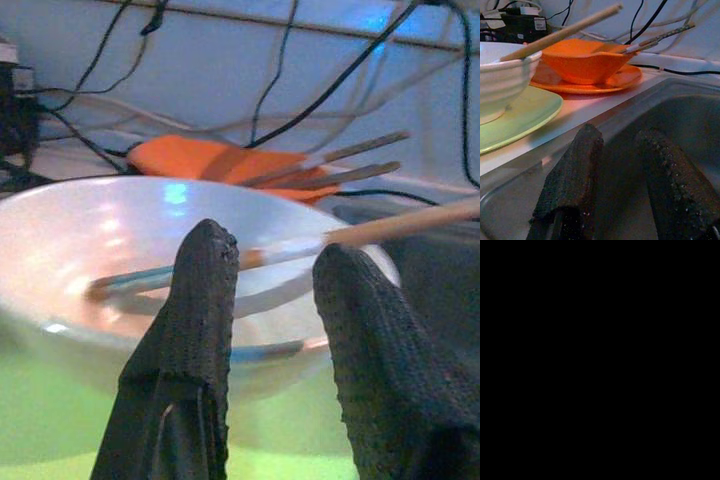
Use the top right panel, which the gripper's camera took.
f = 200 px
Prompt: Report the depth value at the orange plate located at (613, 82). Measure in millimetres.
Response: Approximately 345 mm.

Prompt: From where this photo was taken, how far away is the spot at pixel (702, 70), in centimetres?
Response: I'd say 40.8 cm.

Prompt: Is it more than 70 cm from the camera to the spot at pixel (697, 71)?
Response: Nope

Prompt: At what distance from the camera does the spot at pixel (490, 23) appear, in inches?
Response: 21.9 in.

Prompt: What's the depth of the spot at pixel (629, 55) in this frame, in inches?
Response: It's 11.9 in away.

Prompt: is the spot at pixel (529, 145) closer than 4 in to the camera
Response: Nope

